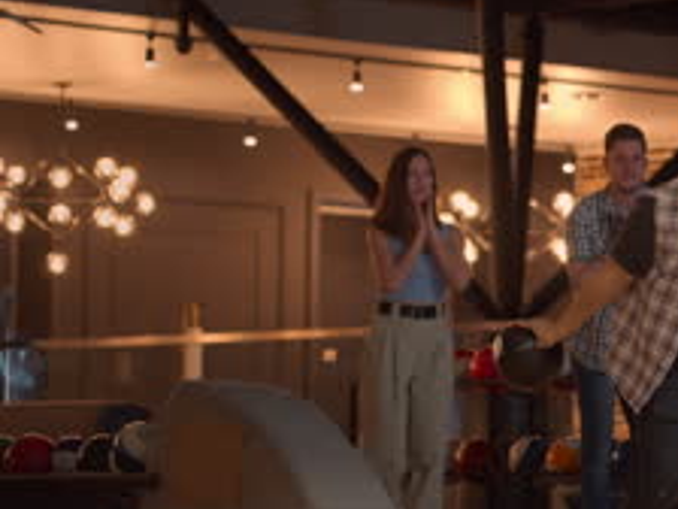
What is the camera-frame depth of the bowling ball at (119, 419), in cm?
1195.3
